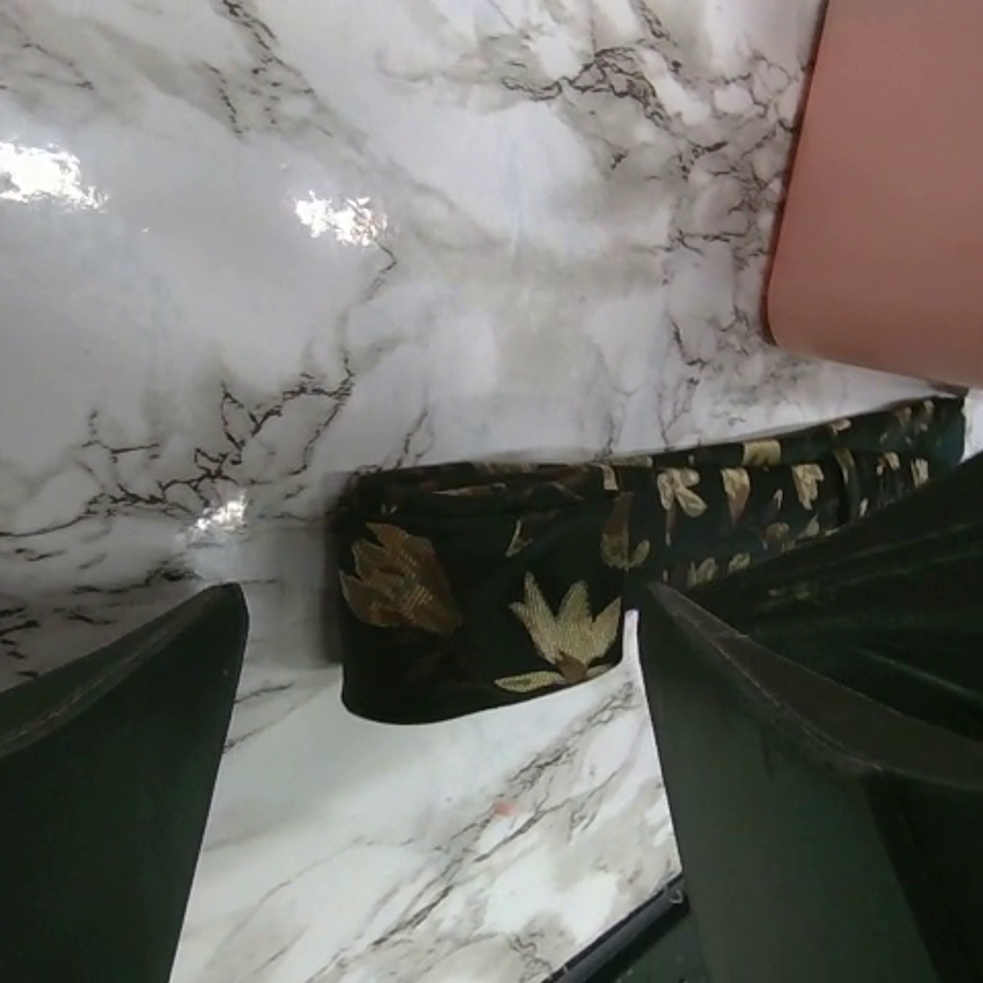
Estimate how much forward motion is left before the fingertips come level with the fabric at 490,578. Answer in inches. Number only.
0.4
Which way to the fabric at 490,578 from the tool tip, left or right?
right
